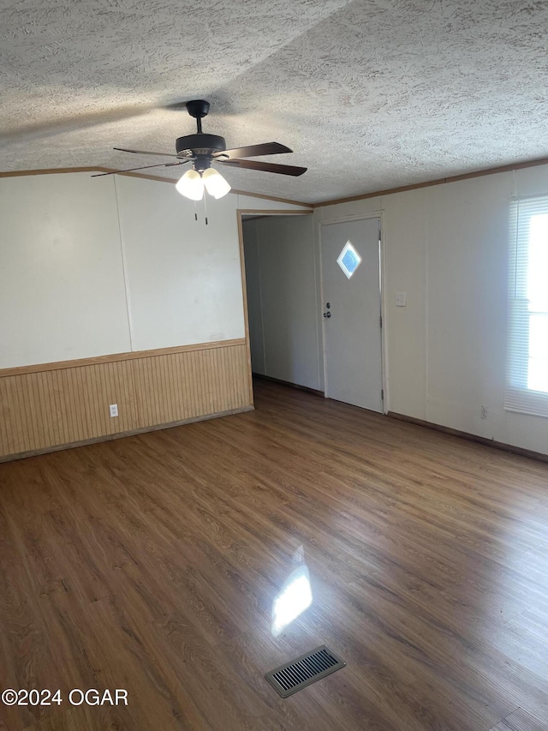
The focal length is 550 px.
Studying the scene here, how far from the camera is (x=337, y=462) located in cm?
450

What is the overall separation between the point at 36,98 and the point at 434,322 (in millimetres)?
3618

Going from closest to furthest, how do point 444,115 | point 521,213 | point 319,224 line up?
point 444,115 → point 521,213 → point 319,224

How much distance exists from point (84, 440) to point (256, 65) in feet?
12.6

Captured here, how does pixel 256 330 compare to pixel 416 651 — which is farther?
pixel 256 330

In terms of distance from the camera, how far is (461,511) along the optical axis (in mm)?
3521

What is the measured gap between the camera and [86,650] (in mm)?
2391

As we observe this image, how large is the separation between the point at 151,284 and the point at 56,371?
122 cm

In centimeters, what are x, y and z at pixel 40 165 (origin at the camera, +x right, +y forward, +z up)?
(-197, 464, 168)

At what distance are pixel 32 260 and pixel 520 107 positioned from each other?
397 cm

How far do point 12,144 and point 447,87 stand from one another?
9.42 feet

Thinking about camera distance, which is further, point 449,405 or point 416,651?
point 449,405

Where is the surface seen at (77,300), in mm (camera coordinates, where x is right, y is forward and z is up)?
(-1821, 5098, 603)

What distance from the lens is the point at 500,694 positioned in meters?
2.05

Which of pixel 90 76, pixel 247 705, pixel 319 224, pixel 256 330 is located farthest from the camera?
pixel 256 330

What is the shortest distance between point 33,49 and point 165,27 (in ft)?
1.86

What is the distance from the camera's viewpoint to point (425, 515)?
349 centimetres

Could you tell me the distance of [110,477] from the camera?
14.5 feet

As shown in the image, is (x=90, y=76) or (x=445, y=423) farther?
(x=445, y=423)

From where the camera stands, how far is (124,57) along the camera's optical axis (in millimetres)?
2412

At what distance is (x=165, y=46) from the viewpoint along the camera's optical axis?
233 cm

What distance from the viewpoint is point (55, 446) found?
5.14 m

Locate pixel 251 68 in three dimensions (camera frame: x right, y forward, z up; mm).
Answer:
(-108, 2627, 1415)
